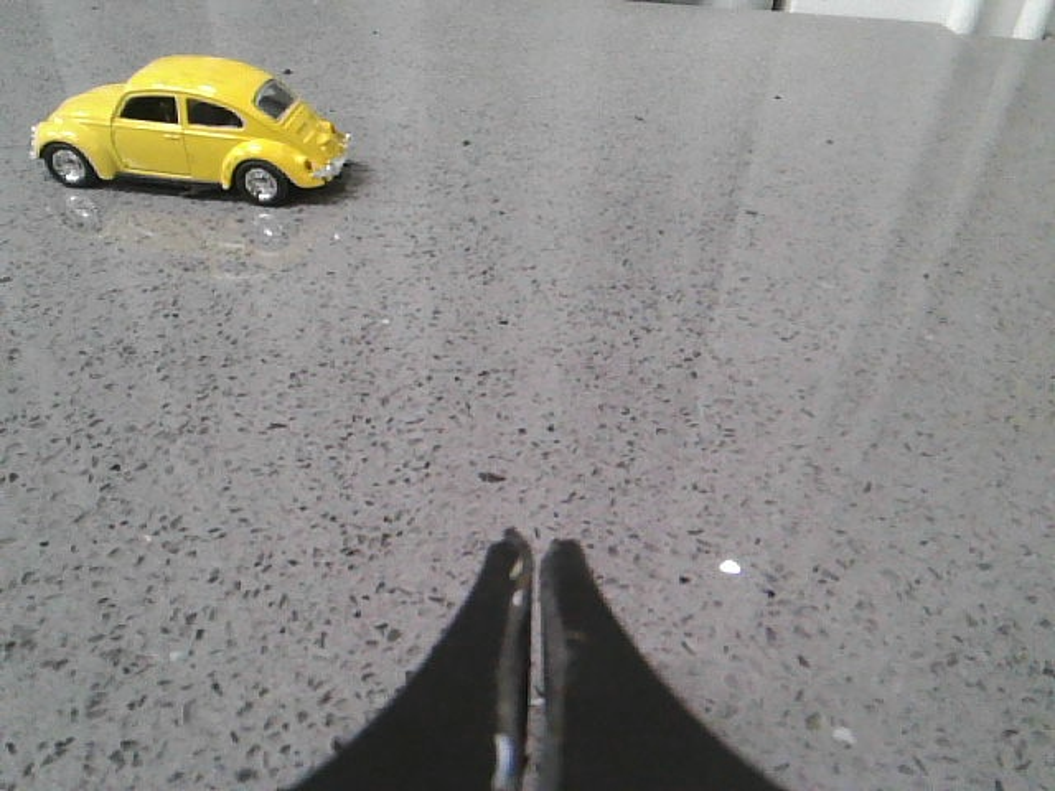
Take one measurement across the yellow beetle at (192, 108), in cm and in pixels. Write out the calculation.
Actual size ≈ 4.5 cm
Edges: (186, 180), (198, 56)
Size in the image = √((198 - 186)² + (180 - 56)²) = 125 px
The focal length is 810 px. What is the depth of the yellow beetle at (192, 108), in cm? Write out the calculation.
Distance from the camera = focal length · actual size / size in the image = 810 · 4.5 / 125 = 29.2 cm
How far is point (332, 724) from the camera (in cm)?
14.2
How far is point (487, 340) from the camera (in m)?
0.238
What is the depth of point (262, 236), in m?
0.278
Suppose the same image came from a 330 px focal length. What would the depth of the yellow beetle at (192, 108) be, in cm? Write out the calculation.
Distance from the camera = focal length · actual size / size in the image = 330 · 4.5 / 125 = 11.9 cm
